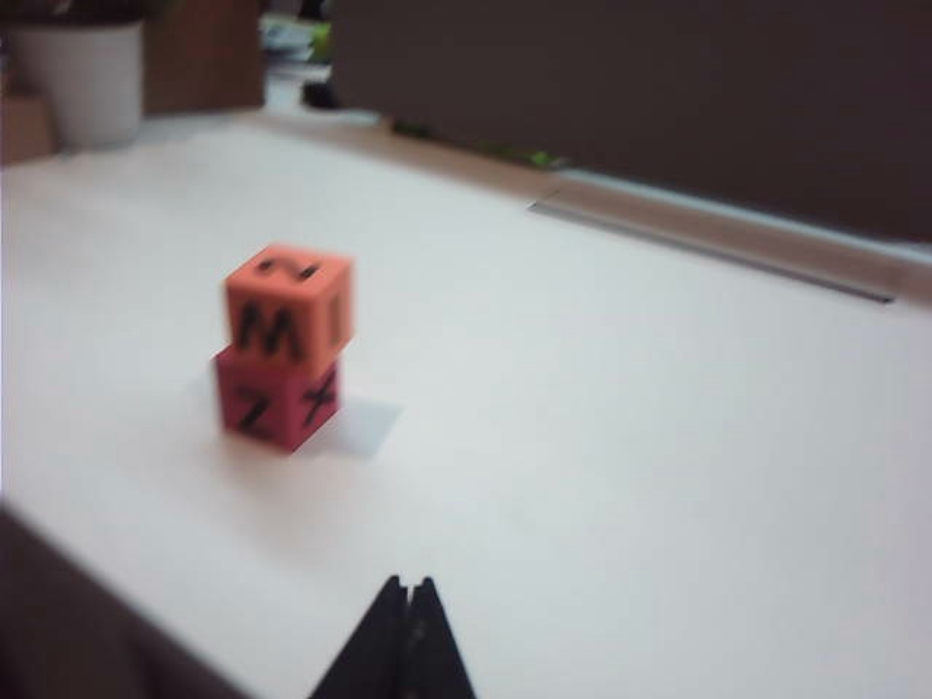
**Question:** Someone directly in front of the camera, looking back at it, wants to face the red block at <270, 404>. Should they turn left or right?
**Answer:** right

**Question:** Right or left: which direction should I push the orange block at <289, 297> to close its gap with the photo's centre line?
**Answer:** right

